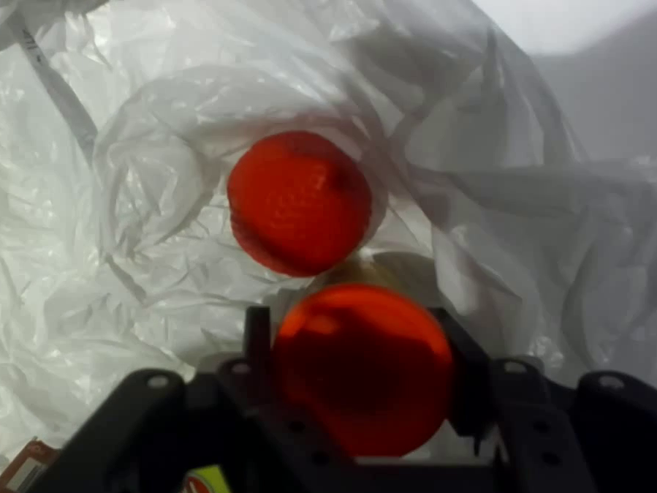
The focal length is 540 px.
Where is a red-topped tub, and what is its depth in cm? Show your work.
Pixel: (364, 388)
Endpoints: (296, 305), (440, 426)
Size in the image = √((440 - 296)² + (426 - 305)²) = 188 px
Actual size ≈ 5.1 cm
Distance = focal length · actual size / size in the image = 540 · 5.1 / 188 = 14.6 cm
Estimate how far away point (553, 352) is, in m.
0.173
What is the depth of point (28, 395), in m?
0.221
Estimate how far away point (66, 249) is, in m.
0.200
